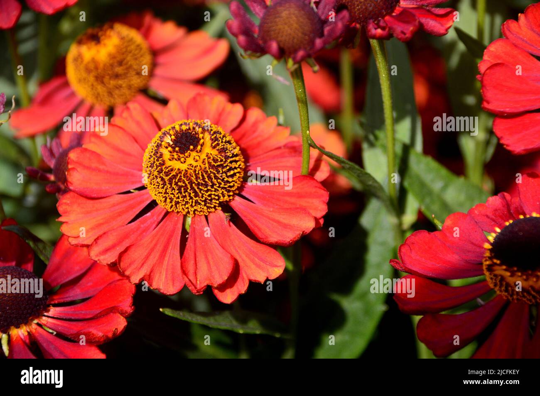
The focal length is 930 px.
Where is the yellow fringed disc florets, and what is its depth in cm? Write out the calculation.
Pixel: (193, 167)
Endpoints: (142, 166), (243, 169)
Apparent span = √((243 - 142)² + (169 - 166)²) = 101 px
Real span ≈ 2.0 cm
Depth = focal length · real span / apparent span = 930 · 2.0 / 101 = 18.4 cm
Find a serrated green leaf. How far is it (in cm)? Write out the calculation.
Pixel: (359, 294)
Endpoints: (339, 357), (379, 203)
Apparent span = √((379 - 339)² + (357 - 203)²) = 159 px
Real span ≈ 3.5 cm
Depth = focal length · real span / apparent span = 930 · 3.5 / 159 = 20.5 cm
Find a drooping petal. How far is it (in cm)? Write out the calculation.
Pixel: (435, 295)
Endpoints: (393, 298), (491, 289)
Apparent span = √((491 - 393)² + (298 - 289)²) = 98 px
Real span ≈ 1.8 cm
Depth = focal length · real span / apparent span = 930 · 1.8 / 98 = 17.1 cm
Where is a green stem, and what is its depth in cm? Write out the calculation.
Pixel: (389, 113)
Endpoints: (379, 40), (397, 212)
Apparent span = √((397 - 379)² + (212 - 40)²) = 173 px
Real span ≈ 3.4 cm
Depth = focal length · real span / apparent span = 930 · 3.4 / 173 = 18.3 cm
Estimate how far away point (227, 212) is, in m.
0.193
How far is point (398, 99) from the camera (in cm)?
21.4
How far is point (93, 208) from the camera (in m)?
0.188
